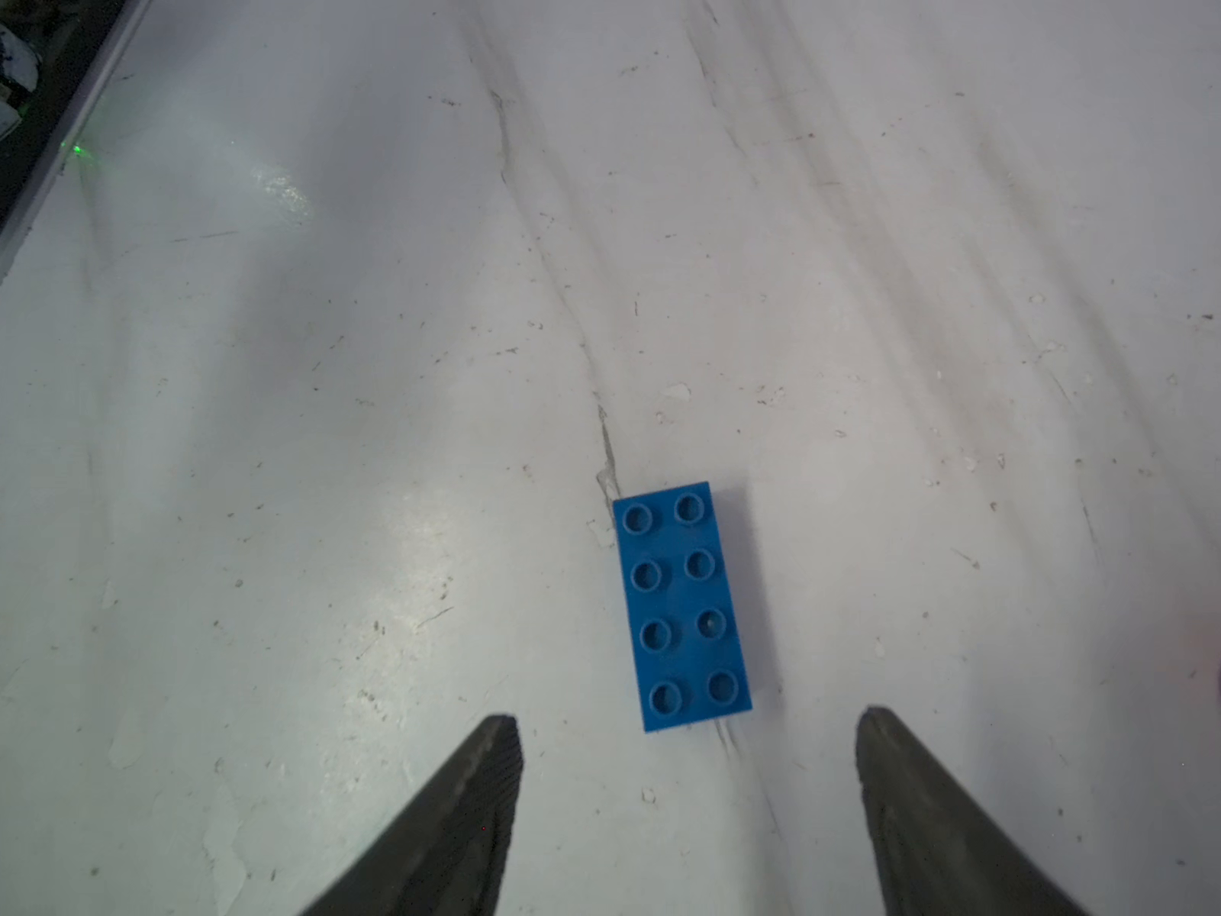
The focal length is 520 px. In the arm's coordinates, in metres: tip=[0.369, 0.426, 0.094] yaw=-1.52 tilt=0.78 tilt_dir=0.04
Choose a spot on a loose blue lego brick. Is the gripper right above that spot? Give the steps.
Loose blue lego brick: pixel (684, 608)
Going straight down, the gripper lands at: (680, 700)
Gap right in the picture ~ 0.001 m
Gap up in the picture ~ 0.024 m
Picture right, in the arm's axes = (cos(yaw), sin(yaw)) = (cos(-1.52), sin(-1.52)) = (0.051, -0.999)
Picture up, in the arm's axes = (-sin(yaw), cos(yaw)) = (0.999, 0.051)
Move = gap right * picture right + gap up * picture up = 0.001 * (0.051, -0.999) + 0.024 * (0.999, 0.051) = (0.024, 0.000) m
Target = tip + move = (0.369, 0.426) + (0.024, 0.000) = (0.393, 0.426) m
Distance to move = sqrt(0.024**2 + 0.000**2) = 0.024 m
Lined up (within 0.02 m)? 0.024 >= 0.02, so no
